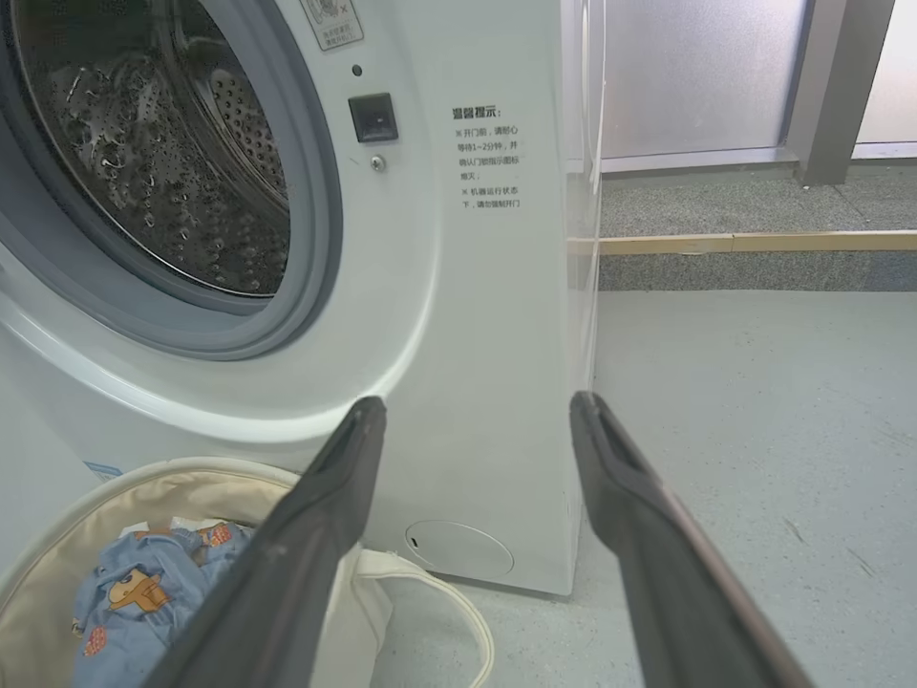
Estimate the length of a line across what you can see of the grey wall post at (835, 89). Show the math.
Actual span ≈ 14.6 cm
Edges: (796, 79), (868, 98)
Span in the image = √((868 − 796)² + (98 − 79)²) = 74 px
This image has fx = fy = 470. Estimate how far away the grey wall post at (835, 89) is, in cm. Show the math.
Depth = focal length × actual span ÷ span in the image = 470 × 14.6 ÷ 74 = 92.7 cm
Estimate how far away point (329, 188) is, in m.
0.271
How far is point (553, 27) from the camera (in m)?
0.183
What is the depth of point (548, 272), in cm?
24.9
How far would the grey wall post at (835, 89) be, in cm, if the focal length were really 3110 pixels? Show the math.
Depth = focal length × actual span ÷ span in the image = 3110 × 14.6 ÷ 74 = 613.6 cm
